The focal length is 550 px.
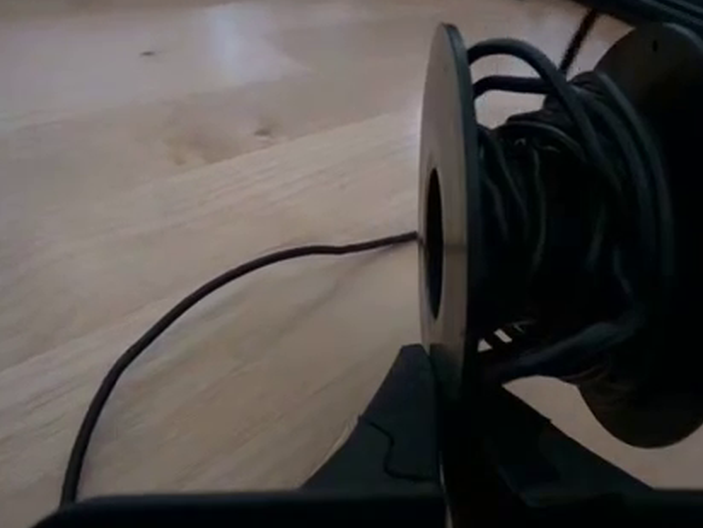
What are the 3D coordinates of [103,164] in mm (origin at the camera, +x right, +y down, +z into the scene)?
(-75, -30, 175)

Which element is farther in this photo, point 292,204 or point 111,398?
point 292,204

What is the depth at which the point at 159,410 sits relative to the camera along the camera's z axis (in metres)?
0.116

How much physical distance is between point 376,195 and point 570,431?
0.324 feet

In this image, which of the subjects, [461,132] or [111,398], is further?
[111,398]

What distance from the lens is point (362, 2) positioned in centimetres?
34.8

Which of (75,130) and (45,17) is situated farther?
(45,17)

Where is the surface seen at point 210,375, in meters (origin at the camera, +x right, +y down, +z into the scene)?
(-0.031, 0.025, 0.125)

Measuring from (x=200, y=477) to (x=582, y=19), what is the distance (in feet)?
1.512

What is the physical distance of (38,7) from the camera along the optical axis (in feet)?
0.822

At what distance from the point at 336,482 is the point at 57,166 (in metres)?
0.150

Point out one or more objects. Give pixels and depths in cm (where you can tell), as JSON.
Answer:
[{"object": "black two-flanged spool", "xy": [592, 229], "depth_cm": 8.2}, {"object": "wire", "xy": [176, 311]}]

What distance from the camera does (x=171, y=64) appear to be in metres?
0.235

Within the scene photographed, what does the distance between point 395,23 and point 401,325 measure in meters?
0.244

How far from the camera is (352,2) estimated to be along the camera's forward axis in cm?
34.4

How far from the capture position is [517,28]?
38.1 centimetres

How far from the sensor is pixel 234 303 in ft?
0.467

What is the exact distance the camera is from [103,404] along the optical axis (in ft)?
0.378
